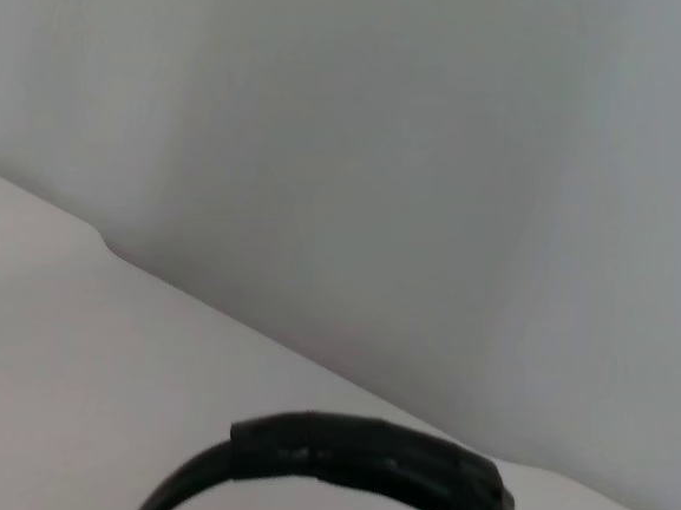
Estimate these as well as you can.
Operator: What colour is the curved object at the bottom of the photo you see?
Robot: Black
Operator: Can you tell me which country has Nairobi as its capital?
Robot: Nairobi is the capital of Kenya.
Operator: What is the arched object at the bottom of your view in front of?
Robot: A pale, smooth surface
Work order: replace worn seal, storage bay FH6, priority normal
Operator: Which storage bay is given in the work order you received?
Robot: FH6
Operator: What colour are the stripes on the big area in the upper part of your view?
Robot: There are no stripes there; that area is unpatterned.
Operator: From where this photo was taken, how far away is the surface at (33, 133)?
Robot: 63.5 centimeters
Operator: Depth reading at the handle near (371, 455)?
Robot: 14.1 centimeters
